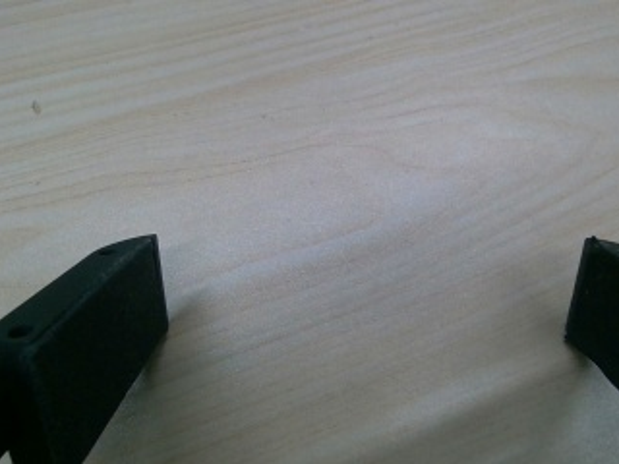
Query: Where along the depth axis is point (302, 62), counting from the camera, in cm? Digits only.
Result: 13.6
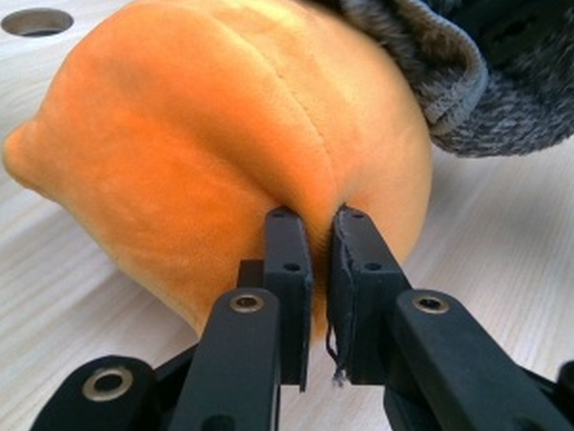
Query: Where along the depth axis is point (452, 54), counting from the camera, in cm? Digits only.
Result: 14.1
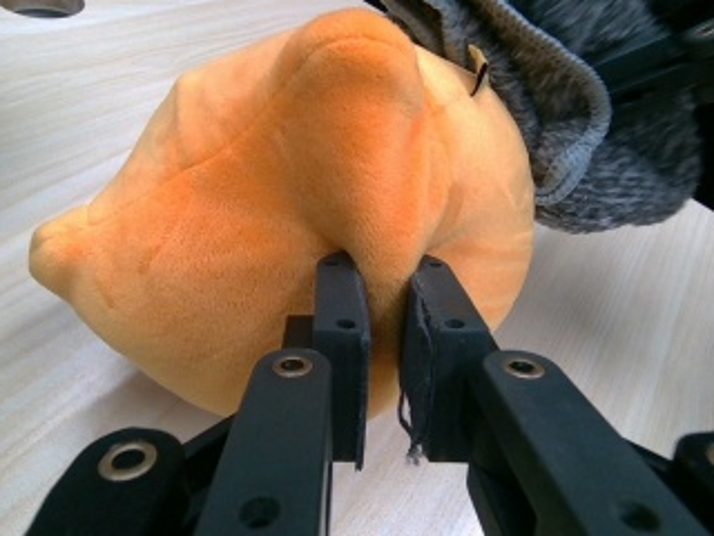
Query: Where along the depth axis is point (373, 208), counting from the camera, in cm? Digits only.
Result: 9.4
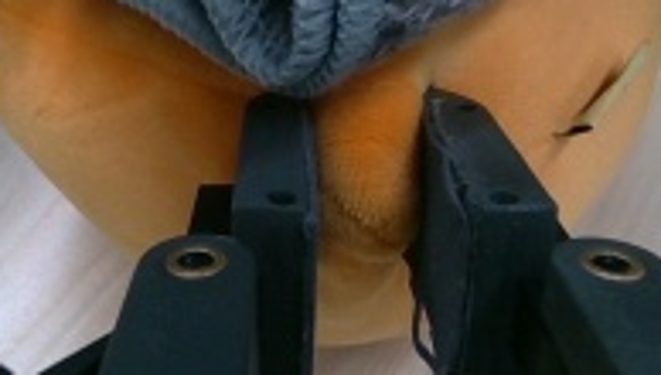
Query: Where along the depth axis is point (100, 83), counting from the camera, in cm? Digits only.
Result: 11.2
